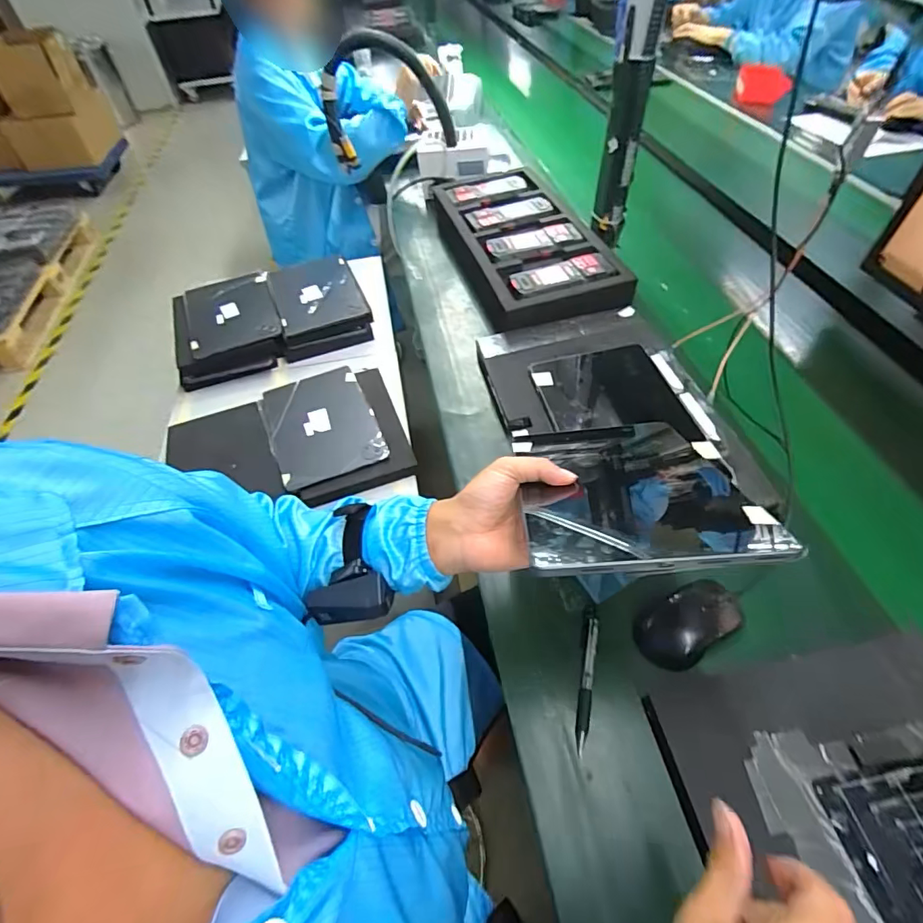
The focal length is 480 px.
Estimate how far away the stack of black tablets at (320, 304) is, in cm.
103.2
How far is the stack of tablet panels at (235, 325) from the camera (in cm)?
98.3
